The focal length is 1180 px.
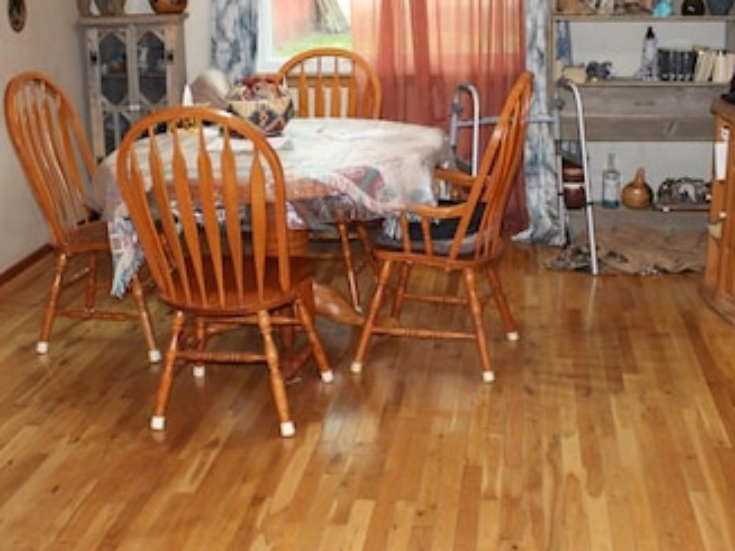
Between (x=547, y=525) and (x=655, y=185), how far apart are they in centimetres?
346

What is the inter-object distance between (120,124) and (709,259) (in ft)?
10.0

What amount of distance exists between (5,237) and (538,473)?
9.98 ft

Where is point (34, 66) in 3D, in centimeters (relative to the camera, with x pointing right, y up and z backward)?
(-159, 100, -563)

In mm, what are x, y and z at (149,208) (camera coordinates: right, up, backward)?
(-696, 216, -3775)

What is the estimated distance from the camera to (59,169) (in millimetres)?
4502

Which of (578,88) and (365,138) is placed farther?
(578,88)

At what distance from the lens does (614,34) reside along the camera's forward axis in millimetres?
5977

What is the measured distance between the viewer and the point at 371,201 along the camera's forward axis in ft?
12.8

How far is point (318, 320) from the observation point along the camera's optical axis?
4822 millimetres

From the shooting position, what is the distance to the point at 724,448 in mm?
3479

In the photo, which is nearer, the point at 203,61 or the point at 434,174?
the point at 434,174

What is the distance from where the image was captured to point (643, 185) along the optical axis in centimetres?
582

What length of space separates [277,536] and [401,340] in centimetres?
156

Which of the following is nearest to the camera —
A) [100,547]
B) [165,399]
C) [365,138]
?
[100,547]

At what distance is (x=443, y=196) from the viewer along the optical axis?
491cm

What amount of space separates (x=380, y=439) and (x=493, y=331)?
1.09m

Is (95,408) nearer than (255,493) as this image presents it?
No

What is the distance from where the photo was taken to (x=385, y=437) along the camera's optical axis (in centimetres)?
364

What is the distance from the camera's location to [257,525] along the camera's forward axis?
3110mm

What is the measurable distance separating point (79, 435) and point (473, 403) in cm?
126

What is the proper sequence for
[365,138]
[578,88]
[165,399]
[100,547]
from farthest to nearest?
[578,88], [365,138], [165,399], [100,547]

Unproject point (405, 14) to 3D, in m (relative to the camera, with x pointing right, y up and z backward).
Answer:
(0.19, 1.33, -5.96)
